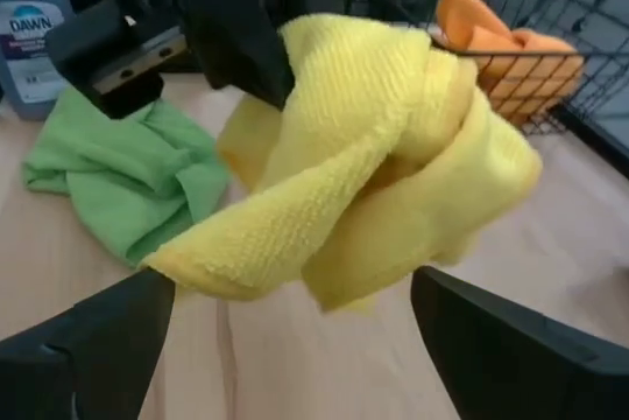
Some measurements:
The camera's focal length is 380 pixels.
<question>When adding a border on one side to centre the green towel seen at (135, 167), which side gets the border, right or left?
a: left
b: right</question>
<answer>a</answer>
<question>Suppose the green towel seen at (135, 167) gets nudged to the right in the picture; would it end up more centred?
a: yes
b: no</question>
<answer>a</answer>
